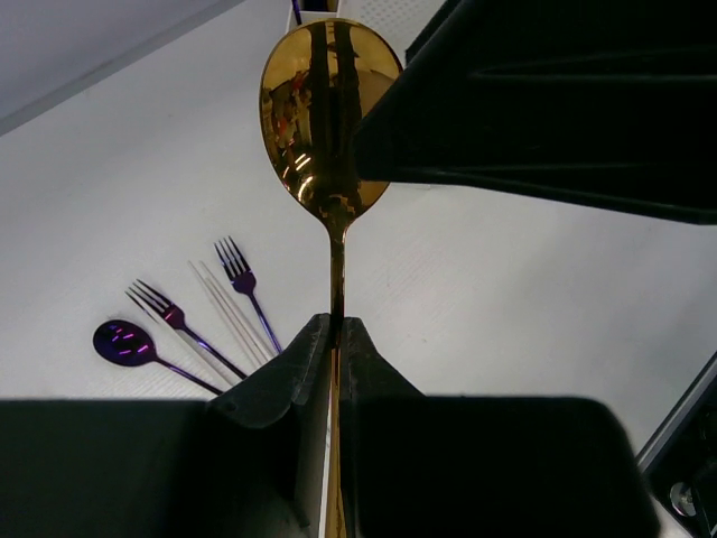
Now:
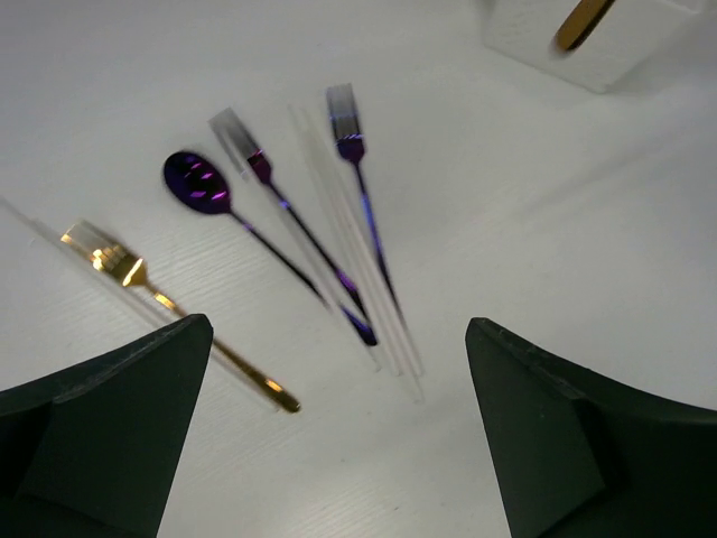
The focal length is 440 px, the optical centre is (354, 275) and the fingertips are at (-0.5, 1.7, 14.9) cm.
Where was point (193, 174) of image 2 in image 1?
[119, 336]
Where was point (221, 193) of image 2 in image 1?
[144, 346]
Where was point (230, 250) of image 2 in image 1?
[162, 389]
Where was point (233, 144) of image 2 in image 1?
[149, 303]
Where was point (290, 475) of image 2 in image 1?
out of view
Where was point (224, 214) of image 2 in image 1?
[151, 362]
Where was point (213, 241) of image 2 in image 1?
[146, 386]
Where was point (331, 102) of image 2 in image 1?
[220, 252]
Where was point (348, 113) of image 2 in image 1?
[236, 256]
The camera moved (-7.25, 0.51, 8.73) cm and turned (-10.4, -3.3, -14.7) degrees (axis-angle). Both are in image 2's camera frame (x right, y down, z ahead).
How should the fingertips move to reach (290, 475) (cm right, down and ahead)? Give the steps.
In image 1: out of view, so can't triangulate
Depth by eye ≈ 32.3 cm
Right of the camera = (x - centre x) * depth / focal length = (290 - 354) * 32.3 / 440 = -4.7 cm
Down from the camera = (y - centre y) * depth / focal length = (475 - 275) * 32.3 / 440 = 14.7 cm
From the fingertips = (right, down, depth) - fingertips = (-4.7, 14.7, 32.3) - (-0.5, 1.7, 14.9) = (-4.2, 13.0, 17.4) cm
Would the fingertips close on that exact spot? no
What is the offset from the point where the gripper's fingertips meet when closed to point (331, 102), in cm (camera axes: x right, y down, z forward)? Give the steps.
In image 1: (220, 252)
Lens distortion: small
Corrected for the turn = (220, 252) rotated by (10.4, 3.3, 14.7) degrees = (264, 141)
Shift in x = 264 - 331 = -67 px
Pixels from centre = 264 - 354 = -90 px
Depth = (focal length * move right - pixels from centre * move ahead) / shift = (440 * (-7.25) - (-90) * 8.73) / (-67) = (-3190 - (-785.7)) / (-67) = -2404.3 / (-67) = 35.9 cm
Right of the camera = (x - centre x) * depth / focal length = (331 - 354) * 35.9 / 440 = -1.9 cm
Down from the camera = (y - centre y) * depth / focal length = (102 - 275) * 35.9 / 440 = -14.1 cm
From the fingertips = (right, down, depth) - fingertips = (-1.9, -14.1, 35.9) - (-0.5, 1.7, 14.9) = (-1.4, -15.8, 21.0) cm
Would the fingertips close on that exact spot? no
